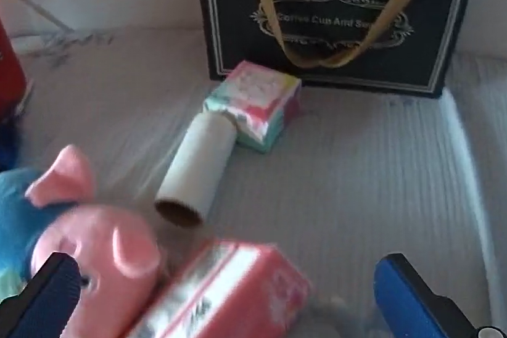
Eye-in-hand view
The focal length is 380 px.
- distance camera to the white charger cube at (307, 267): not in frame
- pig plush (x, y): (99, 251)
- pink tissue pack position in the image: (216, 337)
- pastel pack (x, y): (256, 103)
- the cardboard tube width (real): 4.4 centimeters
